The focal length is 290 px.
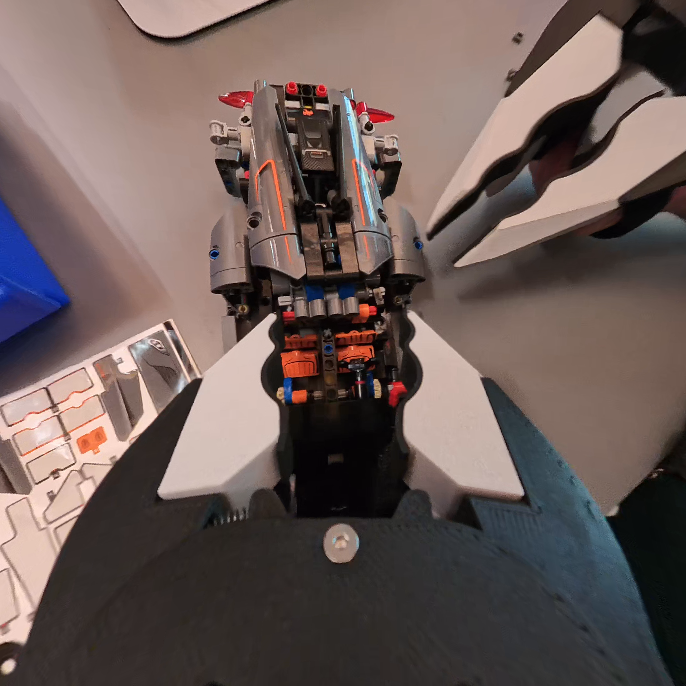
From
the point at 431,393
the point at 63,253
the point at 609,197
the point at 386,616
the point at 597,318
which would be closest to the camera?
the point at 386,616

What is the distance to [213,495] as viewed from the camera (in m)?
0.060

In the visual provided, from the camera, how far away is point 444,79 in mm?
240

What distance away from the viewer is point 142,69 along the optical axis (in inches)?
8.61

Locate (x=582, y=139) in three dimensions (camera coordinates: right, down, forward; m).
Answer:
(0.124, -0.106, 0.149)

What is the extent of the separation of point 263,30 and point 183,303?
0.778 feet

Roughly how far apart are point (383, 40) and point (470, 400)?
0.316 metres

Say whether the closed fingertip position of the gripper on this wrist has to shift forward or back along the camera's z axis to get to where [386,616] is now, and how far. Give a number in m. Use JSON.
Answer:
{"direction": "back", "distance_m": 0.110}

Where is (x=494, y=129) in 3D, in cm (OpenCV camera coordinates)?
(6.9, -9.7, 13.1)

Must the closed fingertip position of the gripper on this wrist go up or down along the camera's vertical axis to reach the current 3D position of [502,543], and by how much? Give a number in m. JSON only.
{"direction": "down", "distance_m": 0.052}

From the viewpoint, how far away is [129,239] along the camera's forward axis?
194 mm

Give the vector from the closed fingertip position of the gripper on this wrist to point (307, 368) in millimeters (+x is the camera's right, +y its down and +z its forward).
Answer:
(-18, 29, -4)

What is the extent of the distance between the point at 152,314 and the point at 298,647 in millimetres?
197

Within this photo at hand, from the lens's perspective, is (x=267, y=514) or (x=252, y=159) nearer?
(x=267, y=514)

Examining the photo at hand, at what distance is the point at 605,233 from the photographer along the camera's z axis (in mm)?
171

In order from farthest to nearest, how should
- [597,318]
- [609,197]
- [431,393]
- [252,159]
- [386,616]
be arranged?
[597,318] > [252,159] > [609,197] > [431,393] > [386,616]

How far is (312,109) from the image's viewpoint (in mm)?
152

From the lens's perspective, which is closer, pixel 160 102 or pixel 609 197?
pixel 609 197

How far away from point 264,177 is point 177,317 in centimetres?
10.7

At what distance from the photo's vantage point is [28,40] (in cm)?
21.5

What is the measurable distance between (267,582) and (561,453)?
8.45 inches

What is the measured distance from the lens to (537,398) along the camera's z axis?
19.5cm

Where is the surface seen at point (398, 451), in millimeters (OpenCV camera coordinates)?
(14, 27, 72)

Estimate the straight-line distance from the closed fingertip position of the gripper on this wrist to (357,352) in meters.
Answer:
0.022

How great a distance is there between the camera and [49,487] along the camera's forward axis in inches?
6.42

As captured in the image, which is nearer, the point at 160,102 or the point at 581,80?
the point at 581,80
